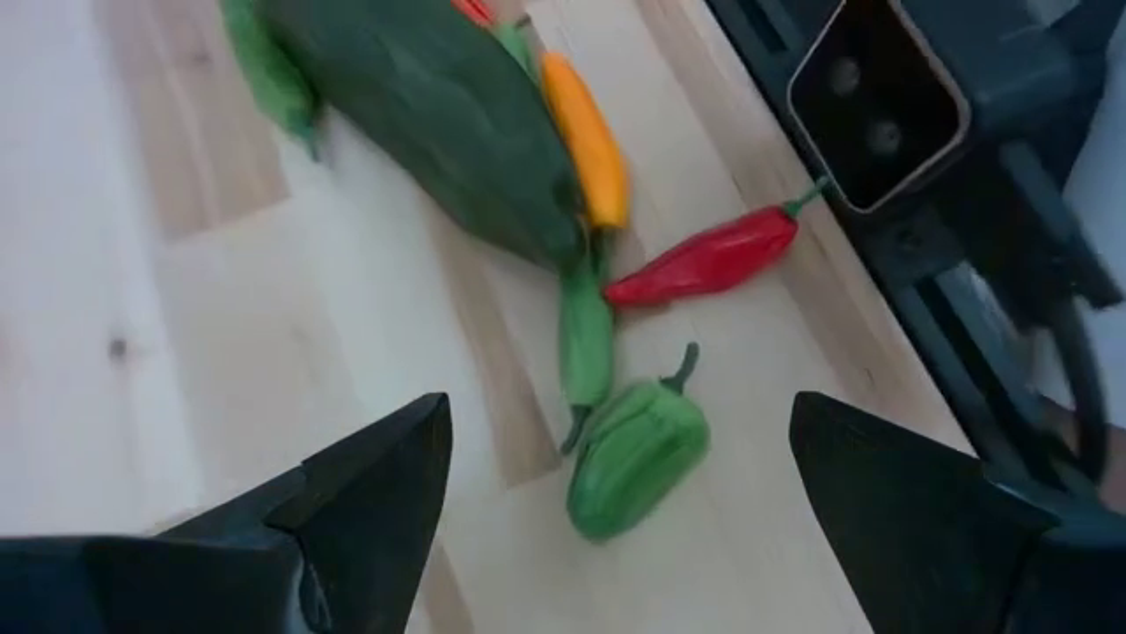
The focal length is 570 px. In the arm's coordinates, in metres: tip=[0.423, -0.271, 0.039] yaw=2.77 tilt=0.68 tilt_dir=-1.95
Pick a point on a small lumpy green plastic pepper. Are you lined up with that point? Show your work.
Small lumpy green plastic pepper: pixel (646, 437)
Where the gripper would land if lowered straight down: (613, 436)
Gap right in the image ≈ 0.007 m
Gap up in the image ≈ -0.001 m
Image right, in the arm's axes = (cos(yaw), sin(yaw)) = (cos(2.77), sin(2.77)) = (-0.932, 0.363)
Image up, in the arm's axes = (-sin(yaw), cos(yaw)) = (-0.363, -0.932)
Move = gap right · image right + gap up · image up = 0.007 · (-0.932, 0.363) + (-0.001) · (-0.363, -0.932) = (-0.006, 0.003) m
Target = tip + move = (0.423, -0.271) + (-0.006, 0.003) = (0.417, -0.268) m
Distance to move = √((-0.006)² + 0.003²) = 0.007 m
Lined up (within 0.02 m)? 0.007 < 0.02, so yes
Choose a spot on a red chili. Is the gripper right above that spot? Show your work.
Red chili: pixel (729, 252)
Where the gripper would land if lowered straight down: (613, 436)
Gap right in the image ≈ 0.031 m
Gap up in the image ≈ 0.047 m
Image right, in the arm's axes = (cos(yaw), sin(yaw)) = (cos(2.77), sin(2.77)) = (-0.932, 0.363)
Image up, in the arm's axes = (-sin(yaw), cos(yaw)) = (-0.363, -0.932)
Move = gap right · image right + gap up · image up = 0.031 · (-0.932, 0.363) + 0.047 · (-0.363, -0.932) = (-0.046, -0.033) m
Target = tip + move = (0.423, -0.271) + (-0.046, -0.033) = (0.377, -0.304) m
Distance to move = √((-0.046)² + (-0.033)²) = 0.057 m
Lined up (within 0.02 m)? 0.057 ≥ 0.02, so no
